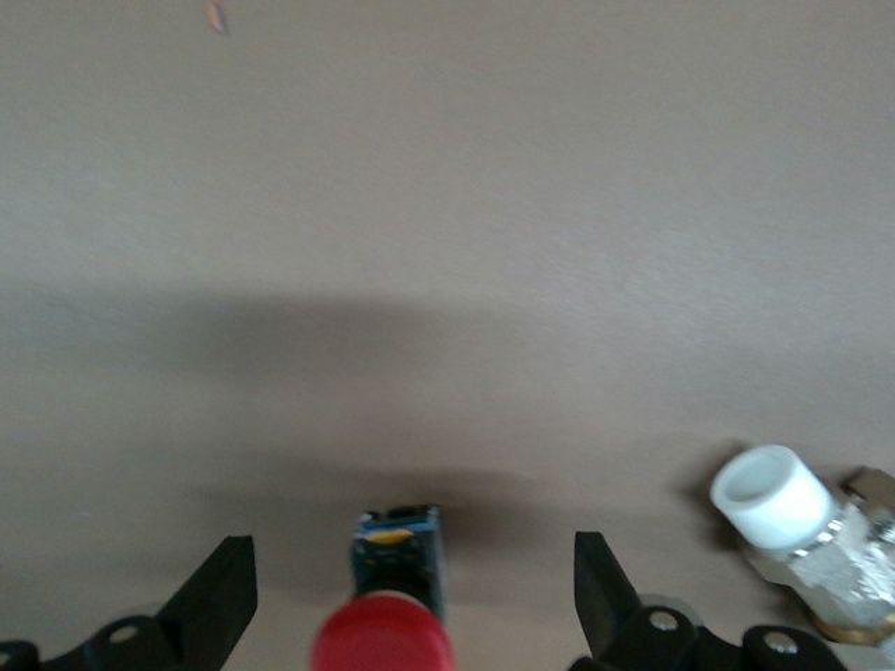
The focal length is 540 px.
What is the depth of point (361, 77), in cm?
20.8
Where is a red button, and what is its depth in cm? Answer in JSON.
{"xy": [378, 632], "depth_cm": 14.3}
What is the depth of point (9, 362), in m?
0.21
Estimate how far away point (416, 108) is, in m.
0.21
